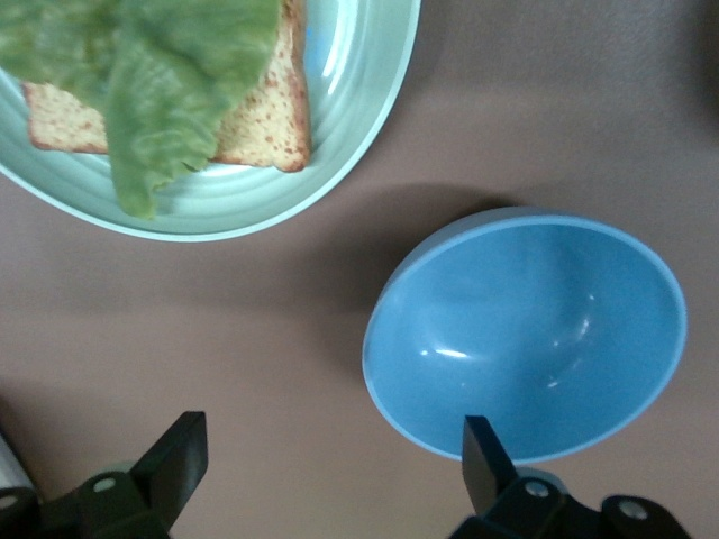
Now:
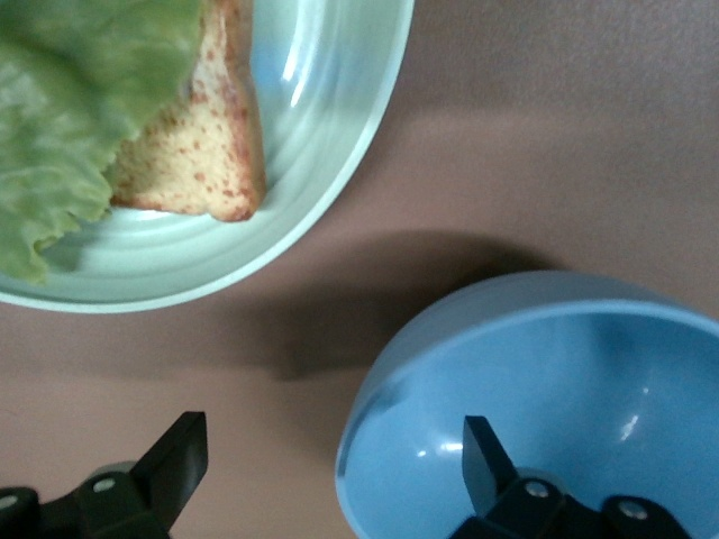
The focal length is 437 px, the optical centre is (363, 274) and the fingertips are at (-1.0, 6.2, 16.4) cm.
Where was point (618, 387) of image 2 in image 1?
[572, 297]
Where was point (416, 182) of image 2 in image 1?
[420, 146]
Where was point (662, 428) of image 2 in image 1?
[607, 330]
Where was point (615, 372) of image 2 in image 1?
[569, 285]
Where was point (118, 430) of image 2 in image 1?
[185, 354]
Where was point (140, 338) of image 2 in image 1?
[211, 268]
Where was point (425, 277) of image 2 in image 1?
[427, 221]
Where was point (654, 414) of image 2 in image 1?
[600, 319]
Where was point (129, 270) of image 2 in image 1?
[210, 212]
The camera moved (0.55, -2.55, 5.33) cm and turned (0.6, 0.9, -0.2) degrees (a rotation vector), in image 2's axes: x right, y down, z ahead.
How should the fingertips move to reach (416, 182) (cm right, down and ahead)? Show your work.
In image 1: (420, 146)
Lens distortion: small
Without the rotation = (420, 146) rotated by (-0.6, -0.9, 0.2) degrees = (413, 151)
Parallax in y = 151 - 182 = -31 px
Pixels from centre = 151 - 274 = -123 px
Depth = (focal length * move down - pixels from centre * move ahead) / parallax = (437 * (-2.55) - (-123) * 5.33) / (-31) = (-1114.35 - (-655.59)) / (-31) = -458.76 / (-31) = 14.8 cm
Right of the camera = (x - centre x) * depth / focal length = (416 - 363) * 14.8 / 437 = 1.8 cm
Down from the camera = (y - centre y) * depth / focal length = (182 - 274) * 14.8 / 437 = -3.1 cm
From the fingertips = (right, down, depth) - fingertips = (1.8, -3.1, 14.8) - (-1.0, 6.2, 16.4) = (2.8, -9.3, -1.6) cm
Between the fingers? no
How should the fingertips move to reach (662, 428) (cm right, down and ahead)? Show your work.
In image 1: (607, 330)
Lens distortion: small
Without the rotation = (607, 330) rotated by (-0.6, -0.9, 0.2) degrees = (598, 335)
Parallax in y = 335 - 428 = -93 px
Pixels from centre = 335 - 274 = 61 px
Depth = (focal length * move down - pixels from centre * move ahead) / parallax = (437 * (-2.55) - 61 * 5.33) / (-93) = (-1114.35 - 325.13) / (-93) = -1439.48 / (-93) = 15.5 cm
Right of the camera = (x - centre x) * depth / focal length = (662 - 363) * 15.5 / 437 = 10.6 cm
Down from the camera = (y - centre y) * depth / focal length = (428 - 274) * 15.5 / 437 = 5.5 cm
From the fingertips = (right, down, depth) - fingertips = (10.6, 5.5, 15.5) - (-1.0, 6.2, 16.4) = (11.6, -0.7, -0.9) cm
Between the fingers? no
